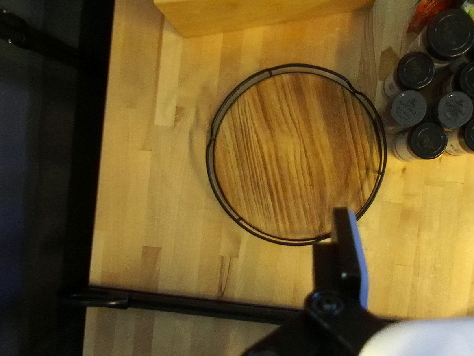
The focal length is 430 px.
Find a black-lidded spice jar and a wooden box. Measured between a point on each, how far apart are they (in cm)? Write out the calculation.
Black-lidded spice jar: pixel (421, 141), depth ≈ 50.0 cm
Wooden box: pixel (202, 13), depth ≈ 52.8 cm
Gap across the image ≈ 31.0 cm
Depth gap = 52.8 − 50.0 = 2.8 cm
Straight-line distance = √(gap across the image² + depth gap²) = √(31.0² + 2.8²) = 31.1 cm
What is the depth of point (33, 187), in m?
0.70
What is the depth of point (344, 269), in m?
0.11
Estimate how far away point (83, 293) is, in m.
0.59
